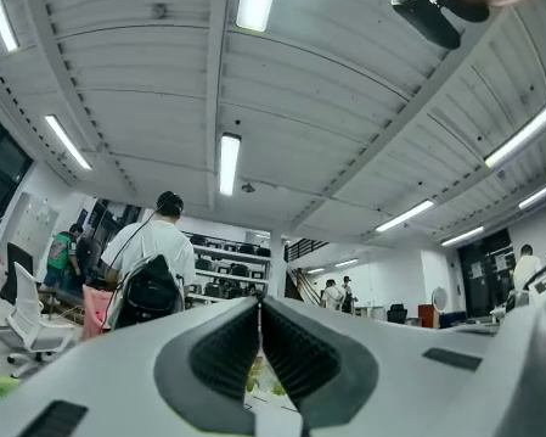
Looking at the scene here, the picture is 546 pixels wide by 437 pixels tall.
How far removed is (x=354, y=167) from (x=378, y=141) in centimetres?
48.7

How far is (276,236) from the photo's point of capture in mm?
4007

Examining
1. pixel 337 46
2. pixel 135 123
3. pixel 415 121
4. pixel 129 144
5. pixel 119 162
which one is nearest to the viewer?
pixel 337 46

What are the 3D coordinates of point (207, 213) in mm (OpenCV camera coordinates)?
(-1385, -97, 3722)

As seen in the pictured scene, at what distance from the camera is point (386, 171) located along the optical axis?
2433 millimetres

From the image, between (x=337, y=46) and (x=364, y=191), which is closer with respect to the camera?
(x=337, y=46)

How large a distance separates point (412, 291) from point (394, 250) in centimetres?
113.0

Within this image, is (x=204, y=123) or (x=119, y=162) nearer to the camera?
(x=204, y=123)

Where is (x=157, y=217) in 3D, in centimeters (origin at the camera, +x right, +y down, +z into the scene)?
(-68.3, -0.2, 96.7)

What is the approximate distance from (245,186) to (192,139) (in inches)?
36.83

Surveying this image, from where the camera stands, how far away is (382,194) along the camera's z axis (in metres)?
2.95

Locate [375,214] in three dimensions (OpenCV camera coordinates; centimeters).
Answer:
(211.9, -6.1, 360.2)

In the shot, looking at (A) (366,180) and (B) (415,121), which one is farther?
(A) (366,180)

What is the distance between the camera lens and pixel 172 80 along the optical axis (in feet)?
4.49

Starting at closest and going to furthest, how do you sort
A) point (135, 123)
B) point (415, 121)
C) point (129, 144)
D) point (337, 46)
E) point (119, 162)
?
1. point (337, 46)
2. point (415, 121)
3. point (135, 123)
4. point (129, 144)
5. point (119, 162)

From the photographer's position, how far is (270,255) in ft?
11.93

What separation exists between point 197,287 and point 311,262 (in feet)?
9.72

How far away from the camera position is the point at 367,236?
438.7cm

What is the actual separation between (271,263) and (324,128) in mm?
2689

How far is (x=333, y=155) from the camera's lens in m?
2.27

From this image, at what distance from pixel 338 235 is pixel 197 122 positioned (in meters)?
3.88

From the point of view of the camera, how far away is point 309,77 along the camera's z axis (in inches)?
54.55

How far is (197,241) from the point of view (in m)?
3.23
